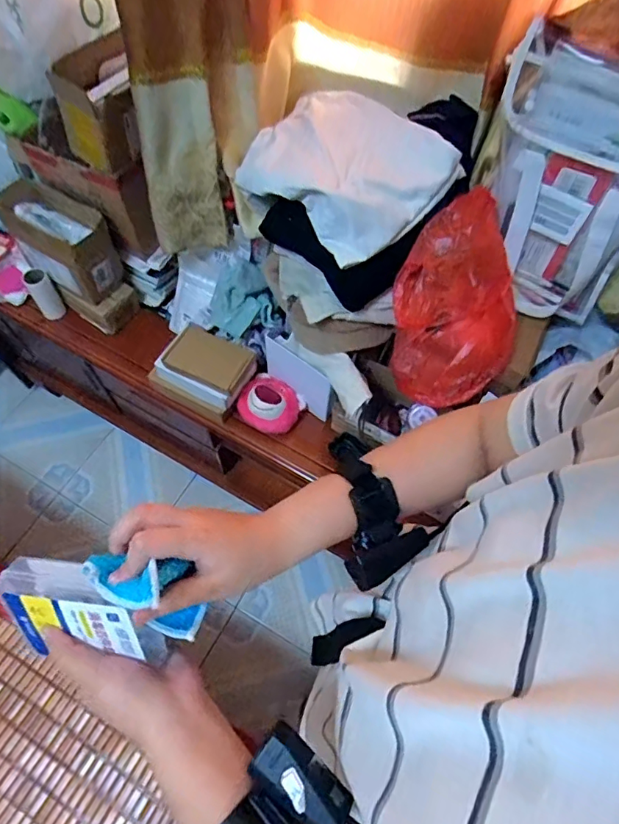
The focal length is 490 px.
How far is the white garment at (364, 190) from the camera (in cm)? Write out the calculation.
Edge pixels: (263, 128), (407, 232)
Physical span ≈ 24.9 cm
Span in the image = sqrt((407 - 263)^2 + (232 - 128)^2) = 178 px
Distance = focal length * physical span / span in the image = 490 * 24.9 / 178 = 68.5 cm
